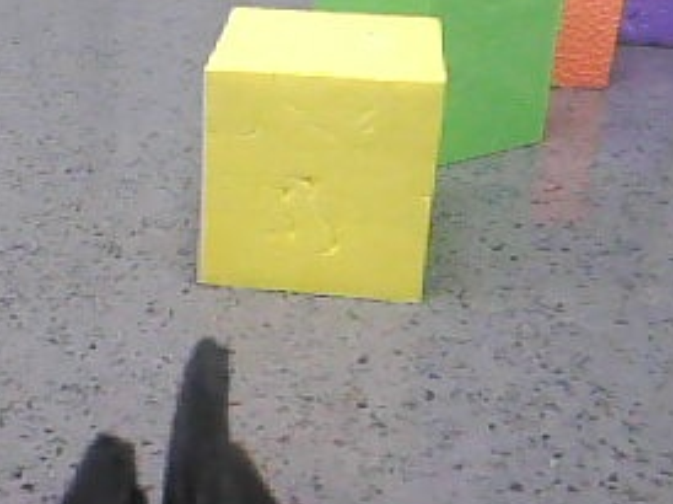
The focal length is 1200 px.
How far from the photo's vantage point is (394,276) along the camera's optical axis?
323 mm

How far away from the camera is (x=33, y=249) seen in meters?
0.340

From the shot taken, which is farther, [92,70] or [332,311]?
[92,70]

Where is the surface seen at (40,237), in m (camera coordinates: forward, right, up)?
(0.347, -0.087, 0.004)

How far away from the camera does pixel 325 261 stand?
0.322m

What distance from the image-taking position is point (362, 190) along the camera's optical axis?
31.3 cm

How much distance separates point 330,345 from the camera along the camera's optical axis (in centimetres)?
30.3

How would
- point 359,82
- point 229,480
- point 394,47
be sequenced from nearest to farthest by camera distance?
point 229,480
point 359,82
point 394,47

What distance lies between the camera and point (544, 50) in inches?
16.72

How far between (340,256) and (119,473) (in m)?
0.212

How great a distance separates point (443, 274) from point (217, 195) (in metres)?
0.070

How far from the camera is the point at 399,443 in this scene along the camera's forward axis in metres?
0.267

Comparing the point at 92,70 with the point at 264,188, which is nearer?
the point at 264,188

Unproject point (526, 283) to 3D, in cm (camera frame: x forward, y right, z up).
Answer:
(34.1, 5.2, -0.9)

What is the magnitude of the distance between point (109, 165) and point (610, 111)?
197 millimetres

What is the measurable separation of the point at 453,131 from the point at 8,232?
6.07 inches

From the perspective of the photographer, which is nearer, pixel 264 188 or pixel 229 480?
pixel 229 480

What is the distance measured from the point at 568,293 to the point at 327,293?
2.58 inches

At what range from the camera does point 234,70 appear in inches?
11.83

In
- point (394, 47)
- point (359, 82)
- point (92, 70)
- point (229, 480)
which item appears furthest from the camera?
point (92, 70)

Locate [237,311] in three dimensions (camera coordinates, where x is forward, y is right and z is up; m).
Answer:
(0.316, -0.026, -0.016)

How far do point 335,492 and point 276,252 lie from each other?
0.089 metres

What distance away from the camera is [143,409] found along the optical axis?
0.887ft
